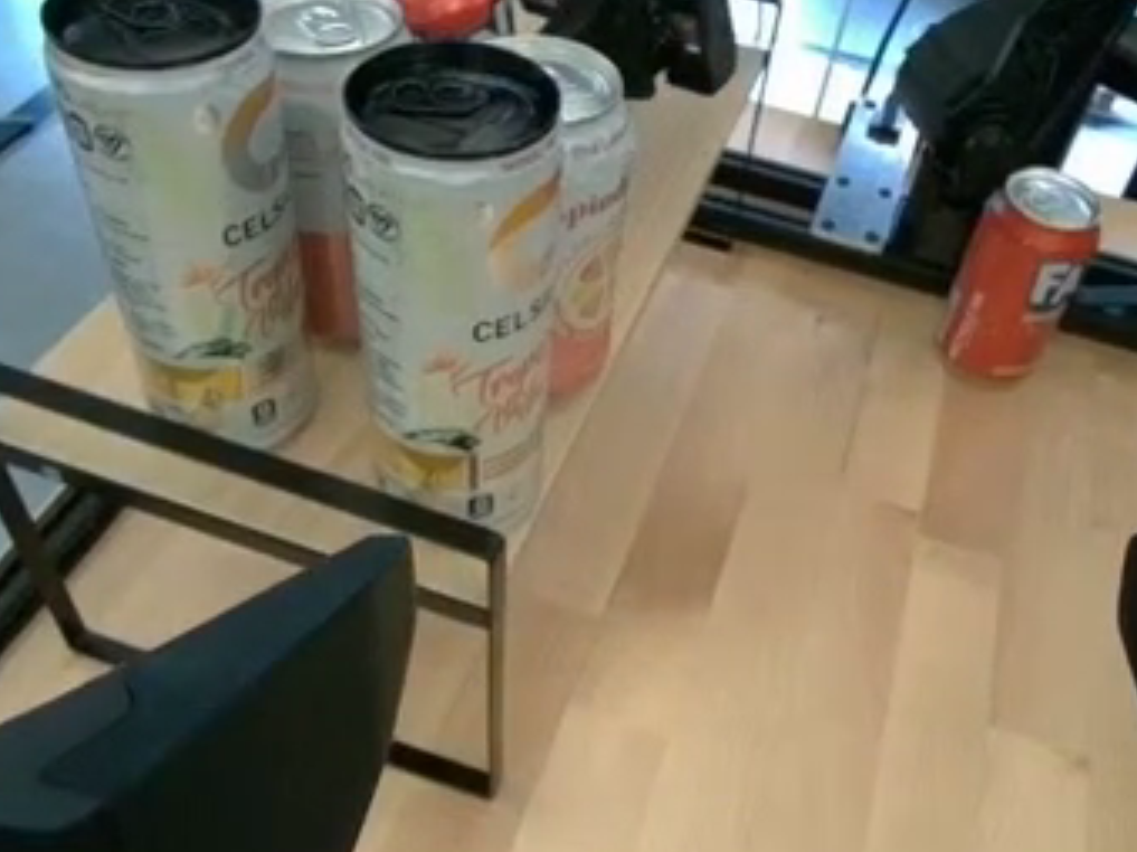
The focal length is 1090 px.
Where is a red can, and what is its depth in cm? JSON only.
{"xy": [1038, 229], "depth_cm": 59.1}
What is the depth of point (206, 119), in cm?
28.3
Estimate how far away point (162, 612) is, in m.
0.497
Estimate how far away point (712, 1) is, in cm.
44.0
